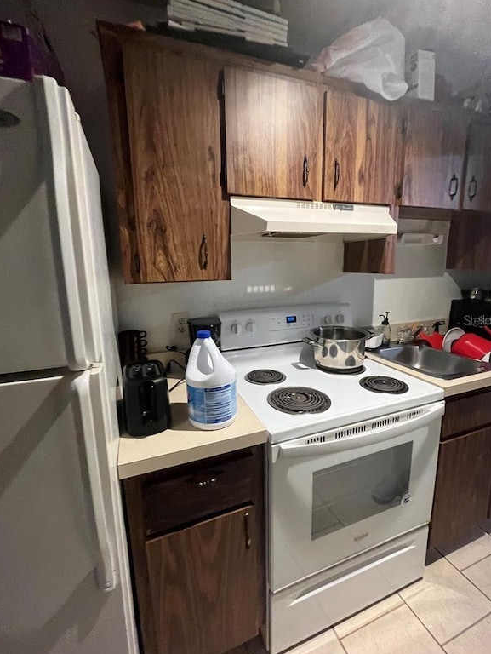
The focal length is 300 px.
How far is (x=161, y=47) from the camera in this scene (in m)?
0.97

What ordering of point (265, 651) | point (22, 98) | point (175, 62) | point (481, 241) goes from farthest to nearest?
point (481, 241) > point (265, 651) > point (175, 62) > point (22, 98)

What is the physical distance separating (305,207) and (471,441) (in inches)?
50.9

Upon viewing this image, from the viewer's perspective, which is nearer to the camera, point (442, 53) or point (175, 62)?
point (175, 62)

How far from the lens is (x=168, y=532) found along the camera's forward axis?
0.93 metres

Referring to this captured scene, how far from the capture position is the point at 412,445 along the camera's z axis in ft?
3.95

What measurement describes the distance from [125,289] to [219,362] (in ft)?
2.27

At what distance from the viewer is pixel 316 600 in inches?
46.7

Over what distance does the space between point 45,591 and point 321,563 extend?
897mm

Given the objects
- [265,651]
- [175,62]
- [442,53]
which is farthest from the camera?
[442,53]

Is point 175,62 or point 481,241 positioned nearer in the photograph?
point 175,62

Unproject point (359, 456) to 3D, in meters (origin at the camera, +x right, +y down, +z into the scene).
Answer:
(0.41, 0.46, 1.09)

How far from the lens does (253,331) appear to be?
4.99 feet

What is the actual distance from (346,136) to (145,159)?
835 mm

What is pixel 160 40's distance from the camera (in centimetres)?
97

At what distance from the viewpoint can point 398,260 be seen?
190 cm

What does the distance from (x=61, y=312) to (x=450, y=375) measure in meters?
1.50

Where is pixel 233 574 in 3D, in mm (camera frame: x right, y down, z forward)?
(-39, 827, 1033)

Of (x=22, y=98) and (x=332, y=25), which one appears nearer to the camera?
(x=22, y=98)

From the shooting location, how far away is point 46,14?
1.13m

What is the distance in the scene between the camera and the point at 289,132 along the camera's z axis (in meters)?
1.16

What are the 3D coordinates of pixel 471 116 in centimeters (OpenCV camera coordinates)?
(114, -106, 147)

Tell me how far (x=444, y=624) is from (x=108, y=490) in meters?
1.55
